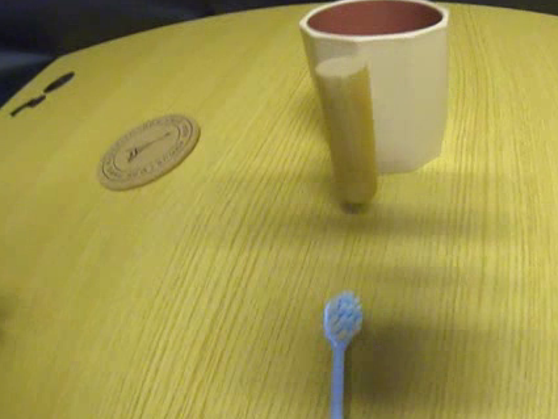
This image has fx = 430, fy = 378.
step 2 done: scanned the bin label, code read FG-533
Estimate the camera's range to the spot at pixel [219, 86]. Answer: The depth is 37.8 cm.
Give the depth of the toothbrush at [340, 381] relative to the camera. Answer: Maybe 15.5 cm.
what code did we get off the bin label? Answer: The bin label code was FG-533.
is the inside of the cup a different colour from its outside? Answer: yes
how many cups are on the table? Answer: one
So how far is the spot at pixel [426, 296] from the toothbrush at [340, 381]? Answer: It comes to 6.3 cm.
how far away is the spot at pixel [309, 357] from the camera in this shot Answer: The spot at pixel [309, 357] sits about 17.8 cm away.
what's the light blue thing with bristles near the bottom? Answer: a toothbrush
